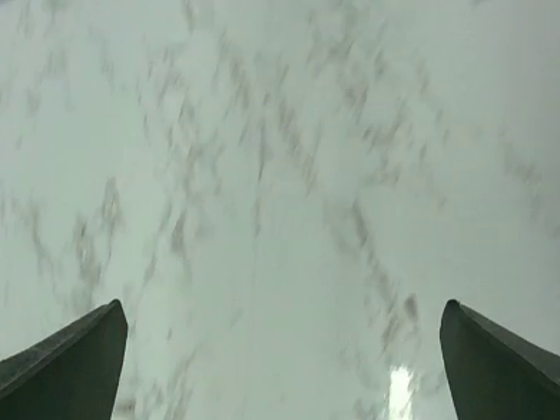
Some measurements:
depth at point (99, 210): 48 cm.
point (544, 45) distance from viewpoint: 31 cm.
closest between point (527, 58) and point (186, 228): Point (527, 58).
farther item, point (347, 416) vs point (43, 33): Point (43, 33).
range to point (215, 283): 40 cm.
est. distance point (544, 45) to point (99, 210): 36 cm.
